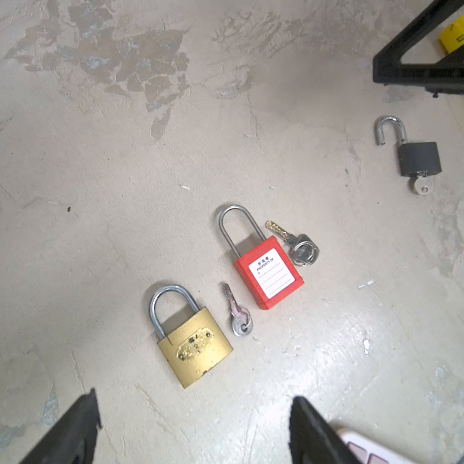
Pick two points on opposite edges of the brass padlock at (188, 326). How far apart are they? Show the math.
Actual size ≈ 4.7 cm
Edge pixels: (159, 346), (210, 313)
Size in the image = √((210 - 159)² + (346 - 313)²) = 61 px
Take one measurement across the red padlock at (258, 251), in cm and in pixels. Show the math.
Actual size ≈ 4.1 cm
Edge pixels: (235, 266), (277, 240)
Size in the image = √((277 - 235)² + (266 - 240)²) = 49 px
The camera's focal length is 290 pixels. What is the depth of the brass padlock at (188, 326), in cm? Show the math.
Depth = focal length × actual size / size in the image = 290 × 4.7 / 61 = 22.3 cm
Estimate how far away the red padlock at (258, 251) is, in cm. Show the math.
Depth = focal length × actual size / size in the image = 290 × 4.1 / 49 = 24.3 cm
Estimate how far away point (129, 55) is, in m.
0.288
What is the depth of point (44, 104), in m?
0.274
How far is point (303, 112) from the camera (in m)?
0.286
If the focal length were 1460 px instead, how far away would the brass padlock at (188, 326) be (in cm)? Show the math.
Depth = focal length × actual size / size in the image = 1460 × 4.7 / 61 = 112.5 cm
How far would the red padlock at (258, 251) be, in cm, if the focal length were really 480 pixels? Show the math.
Depth = focal length × actual size / size in the image = 480 × 4.1 / 49 = 40.2 cm
